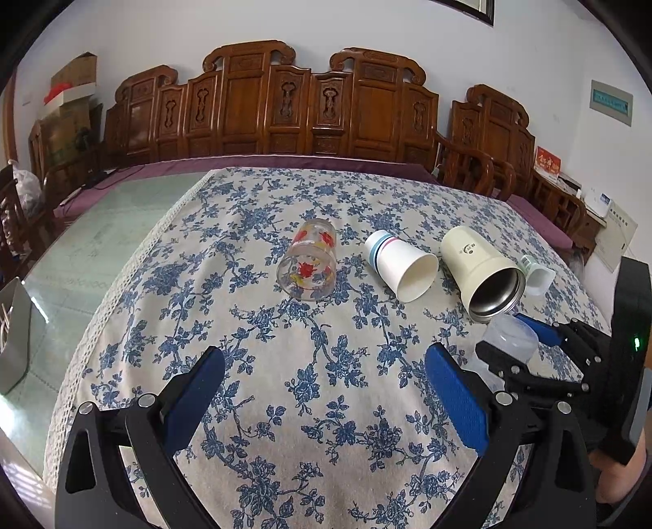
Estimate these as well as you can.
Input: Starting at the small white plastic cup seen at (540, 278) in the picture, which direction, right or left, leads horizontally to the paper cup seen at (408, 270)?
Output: left
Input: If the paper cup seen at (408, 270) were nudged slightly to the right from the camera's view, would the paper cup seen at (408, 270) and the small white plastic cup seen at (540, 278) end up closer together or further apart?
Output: closer together
